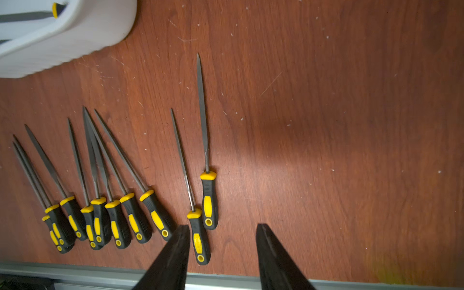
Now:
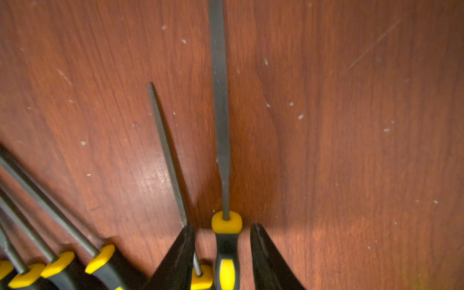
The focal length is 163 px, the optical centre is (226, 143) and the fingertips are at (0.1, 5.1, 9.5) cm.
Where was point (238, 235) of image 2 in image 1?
[213, 181]
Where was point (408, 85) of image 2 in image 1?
[294, 101]
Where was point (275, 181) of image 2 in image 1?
[233, 154]
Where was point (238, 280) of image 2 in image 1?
[215, 212]
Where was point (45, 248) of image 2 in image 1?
[123, 187]
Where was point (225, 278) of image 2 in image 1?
[207, 208]
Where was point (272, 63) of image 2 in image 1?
[225, 94]
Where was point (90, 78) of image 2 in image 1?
[150, 104]
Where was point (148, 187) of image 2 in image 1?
[171, 157]
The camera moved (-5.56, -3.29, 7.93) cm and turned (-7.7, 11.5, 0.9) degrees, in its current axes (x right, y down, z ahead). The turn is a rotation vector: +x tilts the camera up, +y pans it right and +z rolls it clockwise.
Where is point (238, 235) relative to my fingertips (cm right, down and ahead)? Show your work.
Match in image 1: (213, 181)
Lens distortion: small
Corrected for the turn = (213, 181) rotated by (7.7, -11.5, -0.9) degrees = (180, 160)
Shift in y = 160 - 235 = -75 px
Pixels from centre = 160 - 143 = 17 px
Depth = (focal length * move down - pixels from centre * move ahead) / shift = (163 * (-3.29) - 17 * 7.93) / (-75) = (-536.27 - 134.81) / (-75) = -671.08 / (-75) = 8.9 cm
Right of the camera: about 0.7 cm
Down from the camera: about 4.7 cm
Offset = (right, down, depth) - fingertips = (0.7, 4.7, 8.9) - (0.1, 5.1, 9.5) = (0.6, -0.4, -0.6) cm
Would the fingertips close on that exact spot? yes
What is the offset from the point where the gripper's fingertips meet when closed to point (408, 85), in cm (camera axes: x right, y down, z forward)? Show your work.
Match in image 1: (294, 101)
Lens distortion: small
Corrected for the turn = (294, 101) rotated by (7.7, -11.5, -0.9) degrees = (259, 79)
Shift in x = 259 - 408 = -149 px
Pixels from centre = 259 - 226 = 33 px
Depth = (focal length * move right - pixels from centre * move ahead) / shift = (163 * (-5.56) - 33 * 7.93) / (-149) = (-906.28 - 261.69) / (-149) = -1167.97 / (-149) = 7.8 cm
Right of the camera: about 8.8 cm
Down from the camera: about -2.6 cm
Offset = (right, down, depth) - fingertips = (8.8, -2.6, 7.8) - (0.1, 5.1, 9.5) = (8.7, -7.7, -1.7) cm
Would the fingertips close on that exact spot? no
